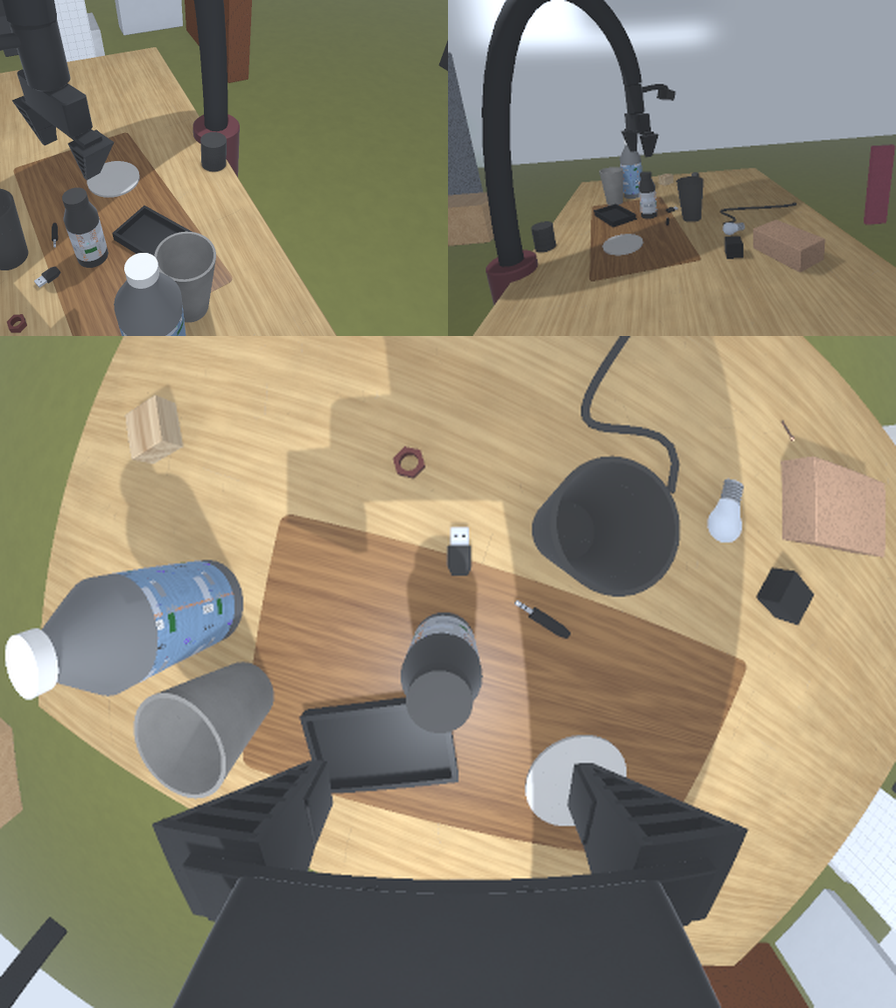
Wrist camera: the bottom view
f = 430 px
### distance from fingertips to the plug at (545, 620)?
~17.8 cm

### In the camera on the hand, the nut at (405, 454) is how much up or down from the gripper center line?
13.9 cm up

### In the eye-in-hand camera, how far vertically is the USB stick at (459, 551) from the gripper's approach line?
7.1 cm up

